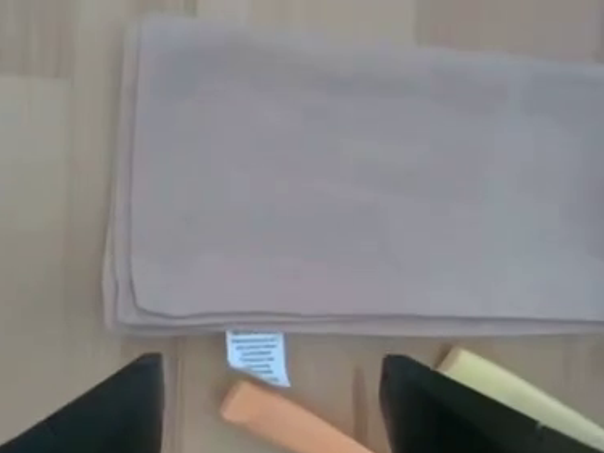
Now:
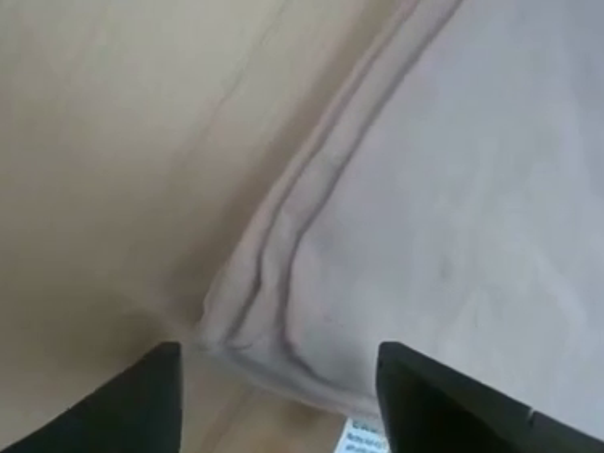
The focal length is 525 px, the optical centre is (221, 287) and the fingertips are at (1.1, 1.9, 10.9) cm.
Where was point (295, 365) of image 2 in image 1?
[157, 316]
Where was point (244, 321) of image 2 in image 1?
[121, 310]
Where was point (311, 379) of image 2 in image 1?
[176, 319]
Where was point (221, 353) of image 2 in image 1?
[113, 326]
